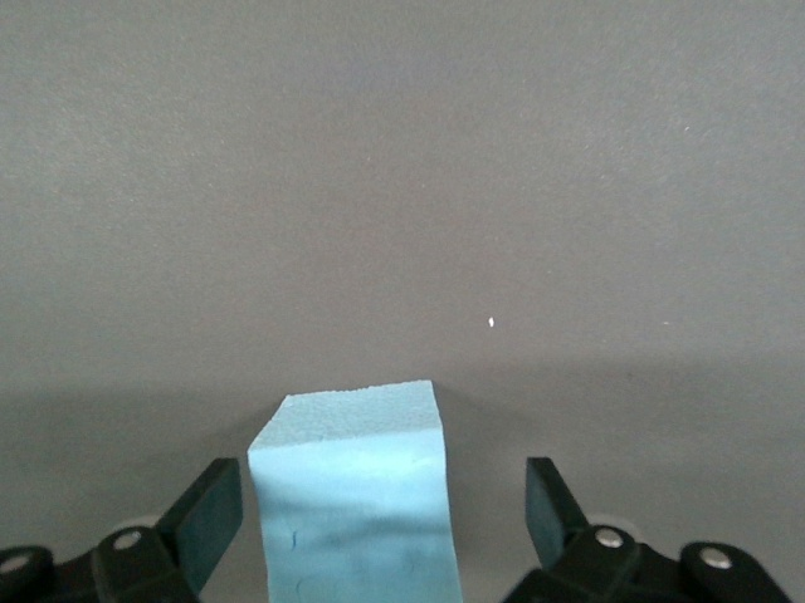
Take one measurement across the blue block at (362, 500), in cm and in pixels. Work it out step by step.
Physical span ~ 5.4 cm
Opposite edges: (261, 512), (446, 491)
Span in pixels = sqrt((446 - 261)**2 + (512 - 491)**2) = 186 px
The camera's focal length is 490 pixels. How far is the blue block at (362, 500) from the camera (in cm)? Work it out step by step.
Depth = focal length * physical span / span in pixels = 490 * 5.4 / 186 = 14.2 cm
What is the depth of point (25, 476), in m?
0.199
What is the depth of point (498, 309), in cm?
20.4
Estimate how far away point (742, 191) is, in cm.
20.6
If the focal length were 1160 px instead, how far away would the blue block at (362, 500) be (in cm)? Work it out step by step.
Depth = focal length * physical span / span in pixels = 1160 * 5.4 / 186 = 33.7 cm
